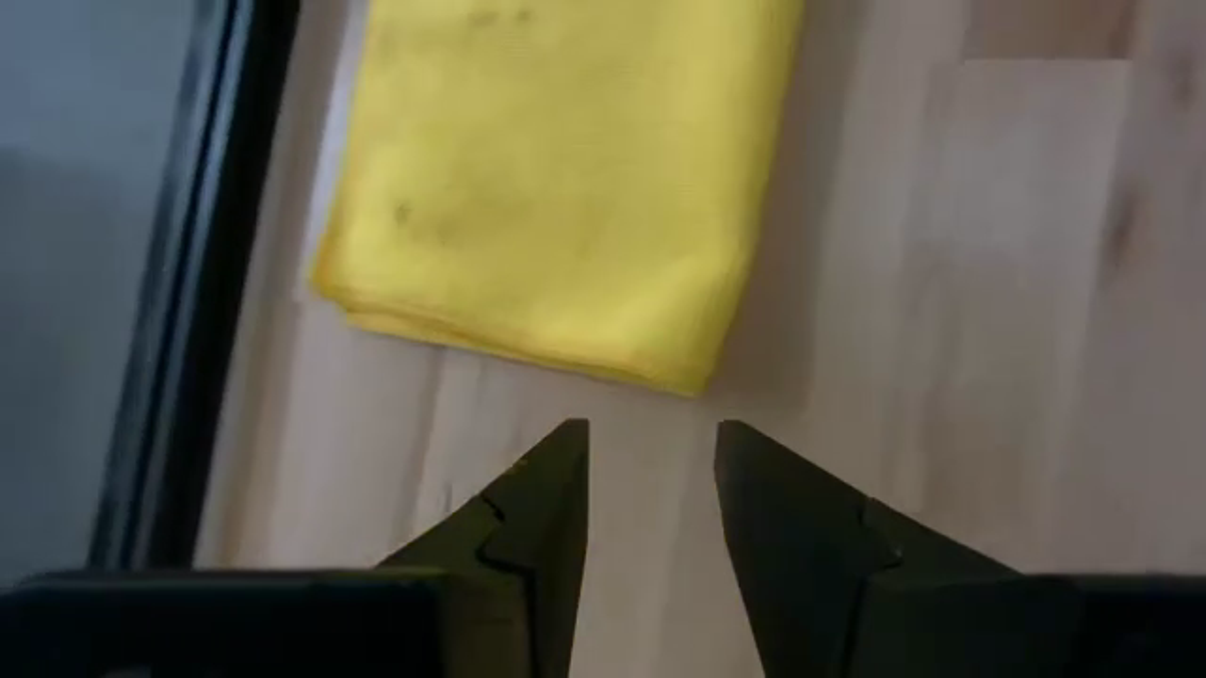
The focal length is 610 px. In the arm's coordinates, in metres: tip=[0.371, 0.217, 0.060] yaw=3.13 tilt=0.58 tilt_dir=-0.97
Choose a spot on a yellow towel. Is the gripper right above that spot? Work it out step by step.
Yellow towel: at (541, 236)
Going straight down, the gripper lands at: (731, 437)
Error right in the image ≈ -0.051 m
Error up in the image ≈ 0.059 m
Image right, in the arm's axes = (cos(yaw), sin(yaw)) = (cos(3.13), sin(3.13)) = (-1.000, 0.012)
Image up, in the arm's axes = (-sin(yaw), cos(yaw)) = (-0.012, -1.000)
Move = error right · image right + error up · image up = -0.051 · (-1.000, 0.012) + 0.059 · (-0.012, -1.000) = (0.050, -0.060) m
Target = tip + move = (0.371, 0.217) + (0.050, -0.060) = (0.421, 0.157) m
Length of the move = √(0.050² + (-0.060)²) = 0.078 m
Lined up (within 0.02 m)? 0.078 ≥ 0.02, so no
